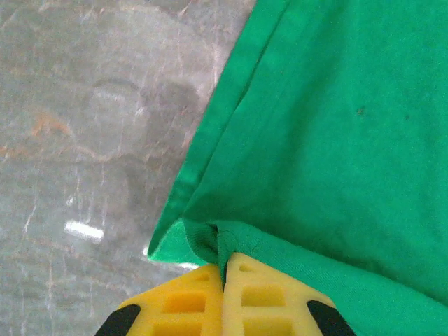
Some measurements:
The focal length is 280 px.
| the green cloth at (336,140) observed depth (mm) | 163 |
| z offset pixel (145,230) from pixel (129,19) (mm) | 25 |
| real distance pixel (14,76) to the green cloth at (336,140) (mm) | 173 |
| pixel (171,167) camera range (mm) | 153 |
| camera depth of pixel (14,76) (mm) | 130 |
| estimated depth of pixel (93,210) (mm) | 151 |
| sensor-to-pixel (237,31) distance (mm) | 143 |
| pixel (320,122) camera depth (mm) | 159 |
